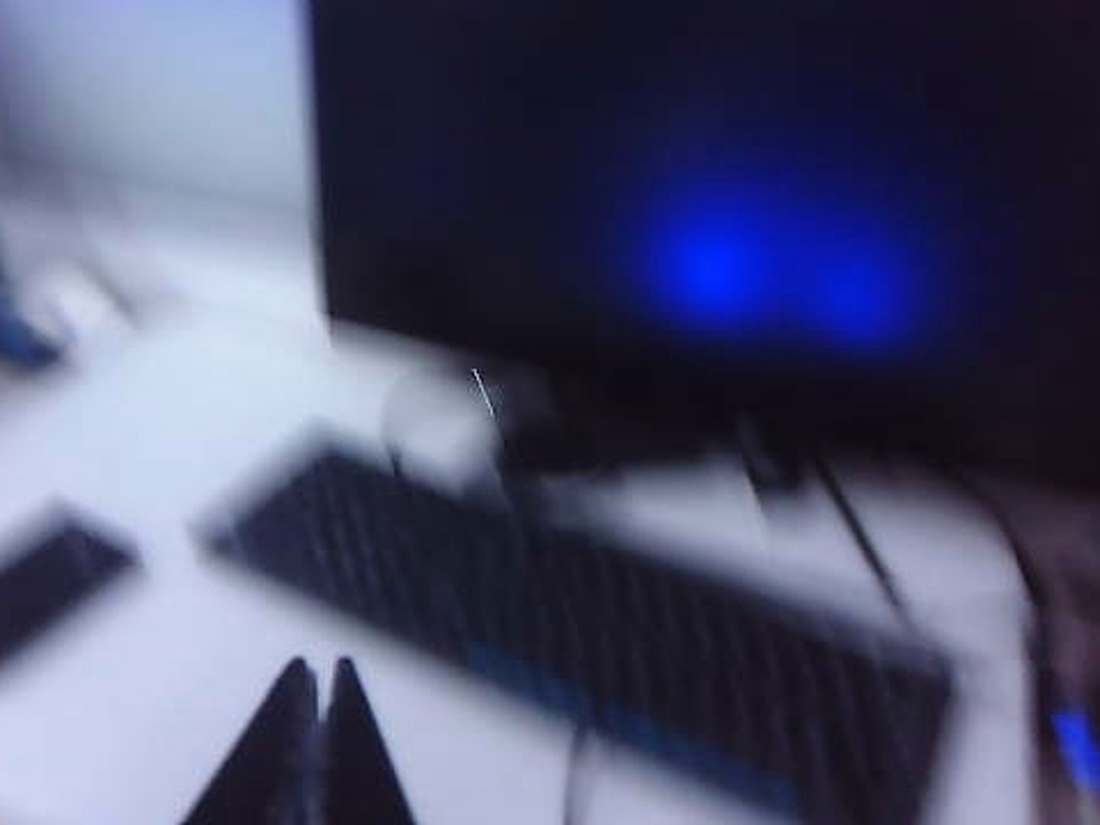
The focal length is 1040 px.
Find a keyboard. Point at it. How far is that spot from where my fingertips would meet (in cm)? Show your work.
Where the fingertips would meet: at (328, 677), depth ≈ 9.6 cm
Keyboard: at (803, 709), depth ≈ 54.3 cm
Ahead = object depth - fingertip depth = 54.3 - 9.6 = 44.7 cm
Right of the fingertips ≈ 20.5 cm
Down from the fingertips ≈ 19.0 cm
Total distance = √(ahead² + right² + down²) = √(44.7² + 20.5² + 19.0²) = 52.7 cm
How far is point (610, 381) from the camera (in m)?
0.682
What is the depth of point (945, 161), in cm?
52.3
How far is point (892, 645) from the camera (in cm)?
58.1
